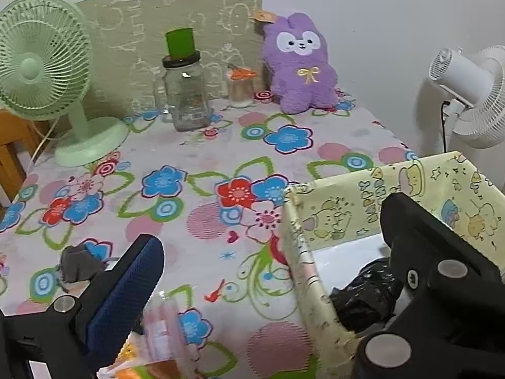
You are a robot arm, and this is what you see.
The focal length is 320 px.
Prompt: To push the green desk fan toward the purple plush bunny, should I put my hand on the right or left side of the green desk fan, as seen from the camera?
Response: left

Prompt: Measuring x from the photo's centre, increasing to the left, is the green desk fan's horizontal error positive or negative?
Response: positive

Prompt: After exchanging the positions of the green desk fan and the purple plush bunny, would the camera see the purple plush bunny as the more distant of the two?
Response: no

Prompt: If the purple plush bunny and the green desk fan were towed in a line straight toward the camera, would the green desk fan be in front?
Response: yes

